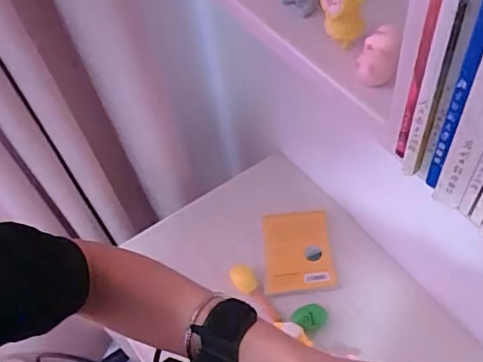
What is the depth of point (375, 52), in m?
0.285
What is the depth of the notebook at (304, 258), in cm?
81.9
